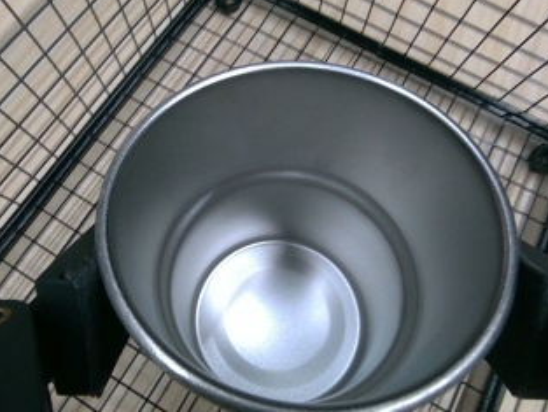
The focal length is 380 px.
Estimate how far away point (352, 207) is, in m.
0.108
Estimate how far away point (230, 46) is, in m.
0.200
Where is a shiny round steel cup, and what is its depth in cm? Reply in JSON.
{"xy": [305, 232], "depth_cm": 12.5}
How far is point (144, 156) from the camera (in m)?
0.076
